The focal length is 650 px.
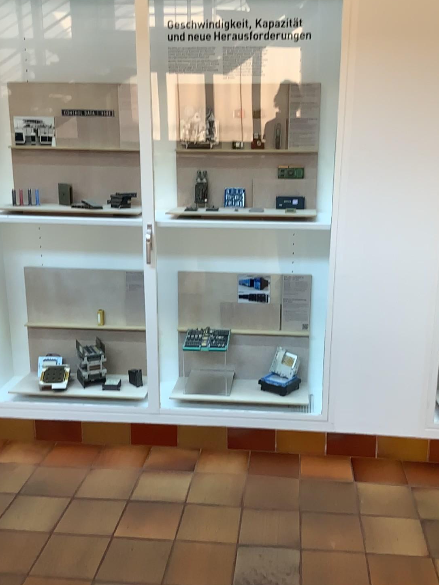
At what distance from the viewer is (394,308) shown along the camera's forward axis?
2.97 meters

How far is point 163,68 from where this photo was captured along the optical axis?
126 inches

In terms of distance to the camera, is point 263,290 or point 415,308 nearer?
point 415,308

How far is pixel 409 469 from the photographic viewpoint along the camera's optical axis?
9.99 ft

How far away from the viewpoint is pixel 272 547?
2503mm

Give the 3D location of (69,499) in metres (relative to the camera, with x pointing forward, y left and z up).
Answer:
(2.82, 0.65, -0.90)

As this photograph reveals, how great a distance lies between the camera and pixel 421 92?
271cm

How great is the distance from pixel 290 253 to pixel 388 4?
49.7 inches

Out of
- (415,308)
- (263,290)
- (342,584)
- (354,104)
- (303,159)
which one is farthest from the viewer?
(263,290)

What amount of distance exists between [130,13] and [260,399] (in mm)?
1984

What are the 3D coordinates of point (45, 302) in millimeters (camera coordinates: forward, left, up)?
(3536, 947, -53)

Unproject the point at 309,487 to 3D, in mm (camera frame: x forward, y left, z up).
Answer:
(2914, -405, -881)

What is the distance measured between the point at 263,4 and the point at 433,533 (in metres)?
2.29

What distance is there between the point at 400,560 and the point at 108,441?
153 centimetres

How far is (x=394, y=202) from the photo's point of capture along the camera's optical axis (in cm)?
284

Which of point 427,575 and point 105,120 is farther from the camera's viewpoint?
point 105,120

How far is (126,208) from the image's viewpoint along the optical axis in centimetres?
321

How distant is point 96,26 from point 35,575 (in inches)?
96.5

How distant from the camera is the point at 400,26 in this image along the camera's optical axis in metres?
2.65

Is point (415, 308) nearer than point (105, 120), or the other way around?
point (415, 308)

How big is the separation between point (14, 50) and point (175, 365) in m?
1.80

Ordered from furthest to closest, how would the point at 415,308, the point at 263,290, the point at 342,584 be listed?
the point at 263,290 > the point at 415,308 > the point at 342,584

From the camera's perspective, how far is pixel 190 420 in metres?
3.23
